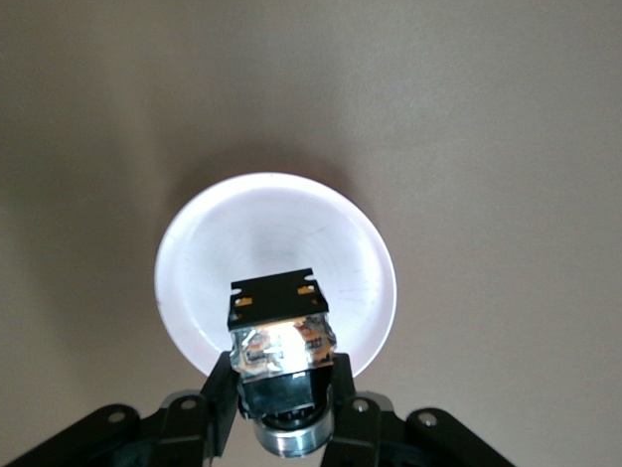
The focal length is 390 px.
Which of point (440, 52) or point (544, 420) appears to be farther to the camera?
point (544, 420)

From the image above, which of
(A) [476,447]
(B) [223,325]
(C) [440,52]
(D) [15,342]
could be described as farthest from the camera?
(D) [15,342]

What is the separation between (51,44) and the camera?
27.9cm

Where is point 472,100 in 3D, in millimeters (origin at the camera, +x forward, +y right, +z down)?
(266, 112, -92)

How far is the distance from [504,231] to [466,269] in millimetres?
40

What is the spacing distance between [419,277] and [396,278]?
0.02 m

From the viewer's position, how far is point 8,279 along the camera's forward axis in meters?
0.33

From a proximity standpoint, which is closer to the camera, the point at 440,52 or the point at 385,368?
the point at 440,52

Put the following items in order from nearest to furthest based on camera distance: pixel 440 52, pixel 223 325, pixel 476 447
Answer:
pixel 476 447, pixel 440 52, pixel 223 325

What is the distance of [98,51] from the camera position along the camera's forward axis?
0.28 metres

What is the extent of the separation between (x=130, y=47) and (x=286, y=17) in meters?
0.11

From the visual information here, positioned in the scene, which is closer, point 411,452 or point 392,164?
point 411,452

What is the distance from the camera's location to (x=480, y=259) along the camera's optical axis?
0.29 metres

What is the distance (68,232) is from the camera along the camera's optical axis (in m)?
0.31

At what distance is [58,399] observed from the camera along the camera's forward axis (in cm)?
35.6

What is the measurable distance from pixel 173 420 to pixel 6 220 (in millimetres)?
302

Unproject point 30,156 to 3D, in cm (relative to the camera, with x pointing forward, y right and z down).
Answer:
(30.0, -22.0, -6.0)

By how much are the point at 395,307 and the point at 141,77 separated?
0.851 feet

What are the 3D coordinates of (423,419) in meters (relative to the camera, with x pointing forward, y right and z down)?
(0.107, 0.032, 0.053)

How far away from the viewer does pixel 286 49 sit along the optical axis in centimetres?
26.7

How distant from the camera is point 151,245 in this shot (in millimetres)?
311

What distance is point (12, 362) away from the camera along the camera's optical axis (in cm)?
34.9

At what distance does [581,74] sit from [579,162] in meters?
0.06
